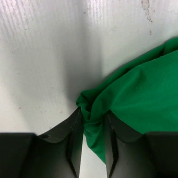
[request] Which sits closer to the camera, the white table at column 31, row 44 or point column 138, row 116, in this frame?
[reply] white table at column 31, row 44
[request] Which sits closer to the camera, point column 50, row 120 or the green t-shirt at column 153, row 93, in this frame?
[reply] green t-shirt at column 153, row 93
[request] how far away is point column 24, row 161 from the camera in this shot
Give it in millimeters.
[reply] 34
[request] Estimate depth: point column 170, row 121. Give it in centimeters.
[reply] 15.7
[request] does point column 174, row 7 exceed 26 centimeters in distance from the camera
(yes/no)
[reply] No
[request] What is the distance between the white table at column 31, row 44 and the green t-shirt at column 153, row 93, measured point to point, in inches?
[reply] 4.4
